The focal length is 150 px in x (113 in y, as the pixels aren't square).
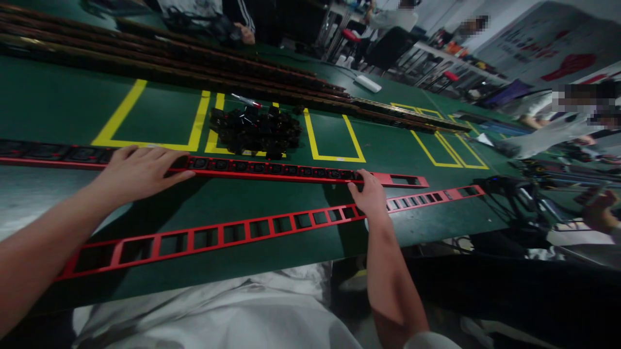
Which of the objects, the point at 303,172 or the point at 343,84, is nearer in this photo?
the point at 303,172

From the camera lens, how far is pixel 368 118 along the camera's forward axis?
647mm

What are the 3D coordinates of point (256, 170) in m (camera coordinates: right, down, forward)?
(-0.106, -0.014, 0.347)

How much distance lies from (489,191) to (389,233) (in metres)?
0.591

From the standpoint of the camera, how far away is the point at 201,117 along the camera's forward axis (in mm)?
412

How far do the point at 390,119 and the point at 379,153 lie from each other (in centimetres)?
26.1

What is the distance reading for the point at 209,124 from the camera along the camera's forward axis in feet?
1.322

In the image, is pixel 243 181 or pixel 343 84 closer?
pixel 243 181

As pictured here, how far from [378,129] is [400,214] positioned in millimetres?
470

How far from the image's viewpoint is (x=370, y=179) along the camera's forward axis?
1.208 feet

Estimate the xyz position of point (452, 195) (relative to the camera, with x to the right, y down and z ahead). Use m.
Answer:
(0.501, 0.091, 0.518)

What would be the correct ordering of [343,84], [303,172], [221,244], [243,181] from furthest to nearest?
[343,84]
[303,172]
[243,181]
[221,244]

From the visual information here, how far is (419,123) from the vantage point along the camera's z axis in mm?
728

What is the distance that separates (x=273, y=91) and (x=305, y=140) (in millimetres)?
256

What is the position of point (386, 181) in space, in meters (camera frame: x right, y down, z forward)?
(0.242, 0.027, 0.447)

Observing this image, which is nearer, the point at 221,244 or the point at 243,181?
the point at 221,244

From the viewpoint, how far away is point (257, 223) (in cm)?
32.2

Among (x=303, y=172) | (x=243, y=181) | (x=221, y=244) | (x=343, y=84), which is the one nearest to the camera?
(x=221, y=244)

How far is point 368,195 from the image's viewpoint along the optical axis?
358 millimetres

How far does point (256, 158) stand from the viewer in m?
0.398

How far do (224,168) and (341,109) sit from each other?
1.752 feet

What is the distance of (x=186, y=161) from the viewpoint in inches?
12.17

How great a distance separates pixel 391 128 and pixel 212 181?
760 mm
